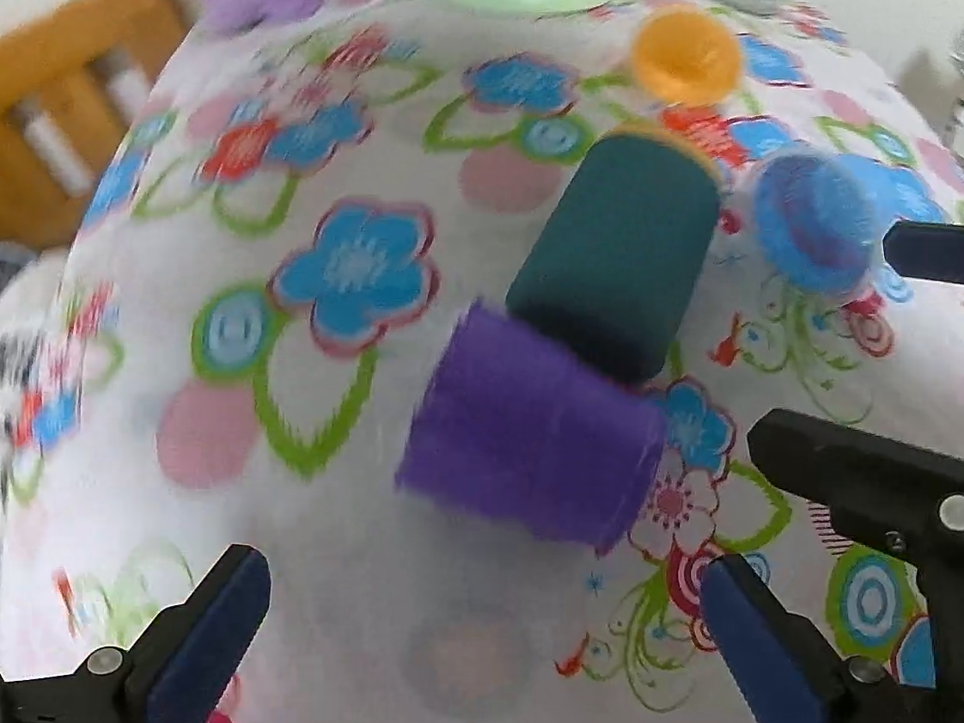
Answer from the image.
> how wide would u say the purple cup is
No need to be exact.
0.07m
> distance from camera to the floral cloth located at [459, 709]? No need to be exact.
0.17m
